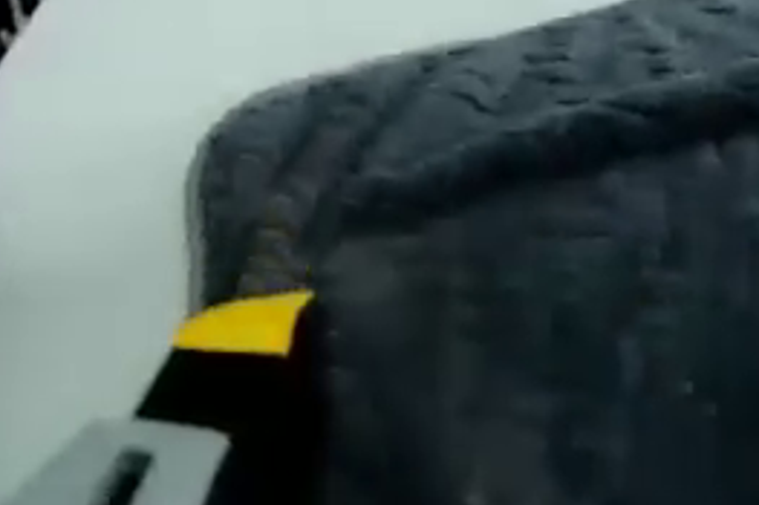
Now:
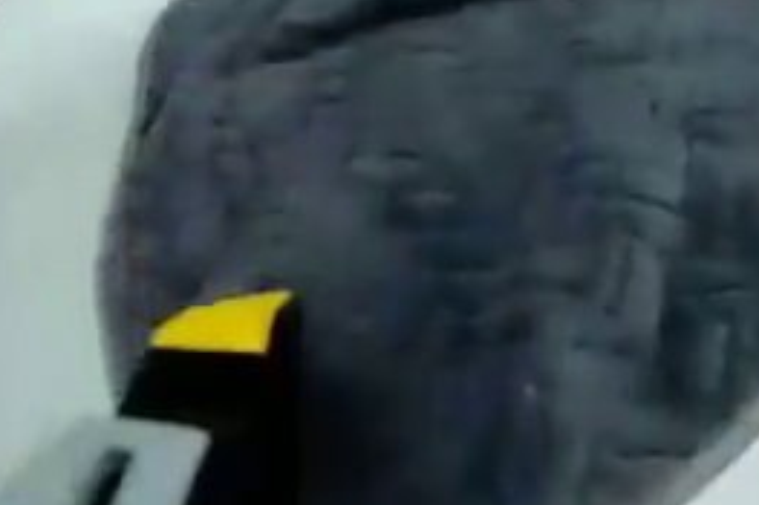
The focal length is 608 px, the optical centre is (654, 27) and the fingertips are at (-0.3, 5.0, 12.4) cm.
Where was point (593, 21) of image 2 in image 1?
[756, 193]
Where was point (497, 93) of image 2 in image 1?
[670, 298]
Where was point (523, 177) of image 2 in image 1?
[726, 419]
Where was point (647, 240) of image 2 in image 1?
out of view
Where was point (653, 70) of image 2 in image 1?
out of view
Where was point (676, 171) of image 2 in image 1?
out of view
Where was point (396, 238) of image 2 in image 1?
[574, 497]
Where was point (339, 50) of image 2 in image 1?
[451, 223]
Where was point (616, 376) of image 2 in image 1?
out of view
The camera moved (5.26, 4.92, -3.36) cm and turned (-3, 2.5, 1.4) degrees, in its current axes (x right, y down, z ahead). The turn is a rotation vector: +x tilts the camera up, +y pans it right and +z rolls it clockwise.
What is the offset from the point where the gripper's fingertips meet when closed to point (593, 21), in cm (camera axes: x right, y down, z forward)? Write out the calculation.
Same point in image 1: (756, 193)
Lens distortion: small
Corrected for the turn = (756, 193) rotated by (3, -2.5, -1.4) degrees = (731, 156)
Shift in x = 731 - 593 = 138 px
Pixels from centre = 731 - 654 = 77 px
Depth = (focal length × move right - pixels from centre × move ahead) / shift = (608 × 5.26 - 77 × (-3.36)) / 138 = (3198.08 - (-258.72)) / 138 = 3456.8 / 138 = 25.0 cm
Right of the camera = (x - centre x) × depth / focal length = (593 - 654) × 25.0 / 608 = -2.5 cm
Down from the camera = (y - centre y) × depth / focal length = (21 - 27) × 25.0 / 608 = -0.2 cm
Offset = (right, down, depth) - fingertips = (-2.5, -0.2, 25.0) - (-0.3, 5.0, 12.4) = (-2.2, -5.2, 12.6) cm
Is that point where the fingertips would close? no
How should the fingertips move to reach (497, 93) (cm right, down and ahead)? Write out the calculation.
Same point in image 1: (670, 298)
Lens distortion: too large to triangulate
Depth by eye ≈ 20.2 cm
Right of the camera ≈ -5.4 cm
Down from the camera ≈ 2.3 cm
Offset = (right, down, depth) - fingertips = (-5.4, 2.3, 20.2) - (-0.3, 5.0, 12.4) = (-5.1, -2.7, 7.8) cm
Is that point where the fingertips would close? no
